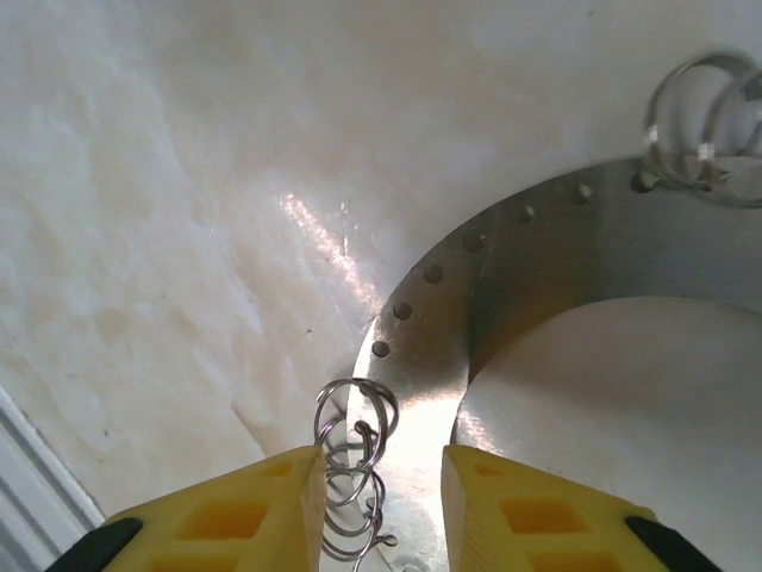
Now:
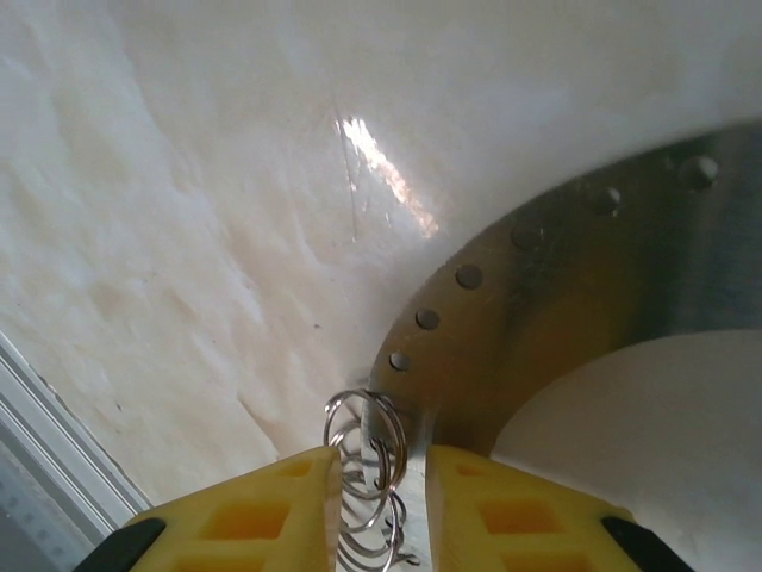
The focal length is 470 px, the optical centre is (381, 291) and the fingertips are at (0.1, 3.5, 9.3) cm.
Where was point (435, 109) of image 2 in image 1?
[407, 157]
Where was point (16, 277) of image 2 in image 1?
[17, 310]
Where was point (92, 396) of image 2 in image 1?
[78, 425]
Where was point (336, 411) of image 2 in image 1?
[325, 401]
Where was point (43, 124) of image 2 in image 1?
[77, 172]
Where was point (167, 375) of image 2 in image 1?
[162, 393]
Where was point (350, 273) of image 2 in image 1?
[340, 283]
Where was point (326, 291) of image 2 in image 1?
[319, 300]
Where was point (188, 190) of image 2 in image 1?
[205, 222]
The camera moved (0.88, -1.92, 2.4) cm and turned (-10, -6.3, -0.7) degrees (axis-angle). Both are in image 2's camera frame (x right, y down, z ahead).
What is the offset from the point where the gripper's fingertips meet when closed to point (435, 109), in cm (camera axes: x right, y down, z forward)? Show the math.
In image 1: (407, 157)
Lens distortion: small
With the camera's turn undone = (407, 157) rotated by (10, 6.3, 0.7) degrees = (465, 61)
Parallax in y = 61 − 109 = -48 px
Pixels from centre = 61 − 291 = -230 px
Depth = (focal length × move down − pixels from centre × move ahead) / parallax = (470 × (-1.92) − (-230) × 2.4) / (-48) = (-902.4 − (-552)) / (-48) = -350.4 / (-48) = 7.3 cm
Right of the camera = (x − centre x) × depth / focal length = (435 − 381) × 7.3 / 470 = 0.8 cm
Down from the camera = (y − centre y) × depth / focal length = (109 − 291) × 7.3 / 470 = -2.8 cm
Offset = (right, down, depth) − fingertips = (0.8, -2.8, 7.3) − (0.1, 3.5, 9.3) = (0.7, -6.3, -2.0) cm
Between the fingers? no
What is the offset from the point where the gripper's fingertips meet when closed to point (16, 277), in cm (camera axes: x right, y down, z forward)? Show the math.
In image 1: (17, 310)
Lens distortion: small
With the camera's turn undone = (17, 310) rotated by (10, 6.3, 0.7) degrees = (91, 225)
Parallax in x = 91 − 16 = 75 px
Pixels from centre = 91 − 381 = -290 px
Depth = (focal length × move right − pixels from centre × move ahead) / parallax = (470 × 0.88 − (-290) × 2.4) / 75 = (413.6 − (-696)) / 75 = 1109.6 / 75 = 14.8 cm
Right of the camera ≈ -11.7 cm
Down from the camera ≈ -0.4 cm
Offset = (right, down, depth) − fingertips = (-11.7, -0.4, 14.8) − (0.1, 3.5, 9.3) = (-11.8, -3.9, 5.5) cm
Between the fingers? no
